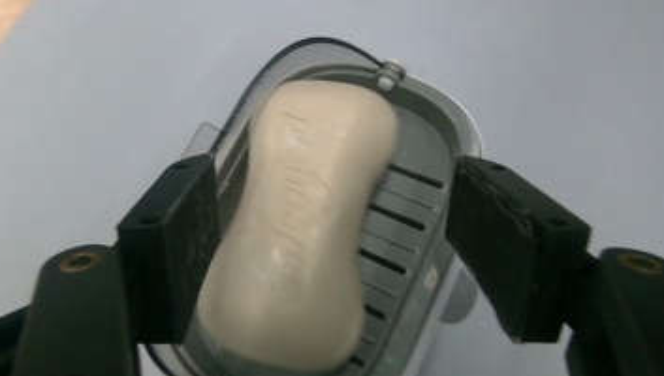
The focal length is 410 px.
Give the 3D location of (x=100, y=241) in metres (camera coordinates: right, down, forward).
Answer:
(-0.105, 0.024, 0.177)

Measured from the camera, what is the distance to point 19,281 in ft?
0.560

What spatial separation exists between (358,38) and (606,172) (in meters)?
0.131

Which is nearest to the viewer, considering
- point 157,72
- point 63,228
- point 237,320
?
point 237,320

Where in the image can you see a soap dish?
(422, 202)

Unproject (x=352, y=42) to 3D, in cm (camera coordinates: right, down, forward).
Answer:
(1.0, -7.2, 20.3)

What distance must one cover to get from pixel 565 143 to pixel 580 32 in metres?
0.060

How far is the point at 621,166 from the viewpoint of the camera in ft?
0.637

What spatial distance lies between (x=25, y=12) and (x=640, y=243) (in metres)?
0.321

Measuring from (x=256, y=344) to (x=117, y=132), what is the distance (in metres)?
0.133

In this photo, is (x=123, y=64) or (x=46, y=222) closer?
(x=46, y=222)

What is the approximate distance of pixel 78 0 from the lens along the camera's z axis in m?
0.208

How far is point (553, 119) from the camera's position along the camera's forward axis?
19.8 cm

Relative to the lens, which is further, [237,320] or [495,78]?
[495,78]

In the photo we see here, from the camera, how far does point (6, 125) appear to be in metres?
0.189

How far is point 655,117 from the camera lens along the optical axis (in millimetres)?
201

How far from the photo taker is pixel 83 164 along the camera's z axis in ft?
0.608

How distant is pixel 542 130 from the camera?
196 millimetres
